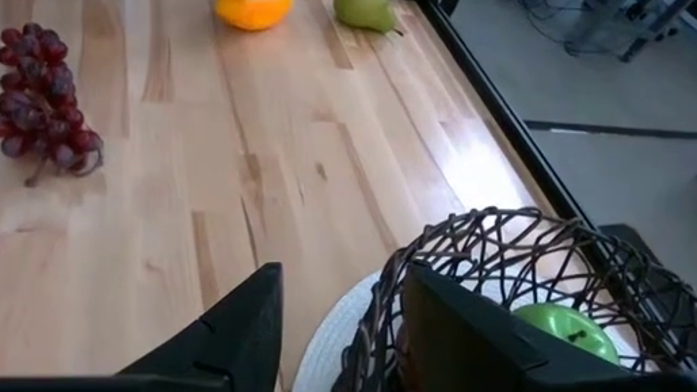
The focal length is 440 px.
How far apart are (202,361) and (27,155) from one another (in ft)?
1.144

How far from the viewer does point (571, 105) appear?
2628 mm

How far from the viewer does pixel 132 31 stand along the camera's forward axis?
0.452 meters

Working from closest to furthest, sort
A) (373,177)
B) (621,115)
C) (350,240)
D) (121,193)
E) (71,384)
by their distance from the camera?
1. (71,384)
2. (121,193)
3. (350,240)
4. (373,177)
5. (621,115)

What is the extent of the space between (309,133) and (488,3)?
317.4 cm

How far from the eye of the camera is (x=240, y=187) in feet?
1.236

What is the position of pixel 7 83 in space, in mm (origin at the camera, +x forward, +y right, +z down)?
(326, -268, -89)

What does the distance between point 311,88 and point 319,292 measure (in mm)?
252

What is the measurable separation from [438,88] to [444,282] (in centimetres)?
53.9

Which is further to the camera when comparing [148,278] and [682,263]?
[682,263]

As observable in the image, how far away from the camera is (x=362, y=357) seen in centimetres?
20.7

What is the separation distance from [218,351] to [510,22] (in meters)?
3.437

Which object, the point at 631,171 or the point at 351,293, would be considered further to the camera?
the point at 631,171

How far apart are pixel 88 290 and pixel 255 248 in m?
0.121

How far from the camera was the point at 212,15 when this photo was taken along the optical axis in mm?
520

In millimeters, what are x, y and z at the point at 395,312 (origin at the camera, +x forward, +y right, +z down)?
(303, 31, 80)

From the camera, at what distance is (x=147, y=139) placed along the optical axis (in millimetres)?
372

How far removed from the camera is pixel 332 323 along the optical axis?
12.94 inches

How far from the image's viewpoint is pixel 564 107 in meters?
2.572

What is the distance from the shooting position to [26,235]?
0.282m

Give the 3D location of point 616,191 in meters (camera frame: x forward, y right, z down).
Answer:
(2.206, 1.273, -0.017)

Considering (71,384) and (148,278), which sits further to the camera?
(148,278)

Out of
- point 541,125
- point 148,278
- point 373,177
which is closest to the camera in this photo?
point 148,278
